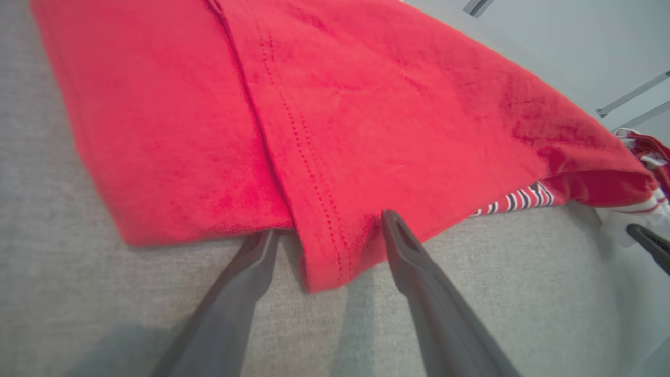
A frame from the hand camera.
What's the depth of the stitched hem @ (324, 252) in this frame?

About 9.7 centimeters.

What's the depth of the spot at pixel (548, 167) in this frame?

About 18.7 centimeters.

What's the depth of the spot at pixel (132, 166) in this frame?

About 8.2 centimeters.

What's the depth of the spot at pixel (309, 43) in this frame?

About 12.6 centimeters.

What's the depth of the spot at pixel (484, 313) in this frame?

About 14.2 centimeters.

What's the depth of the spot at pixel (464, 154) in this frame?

About 15.3 centimeters.

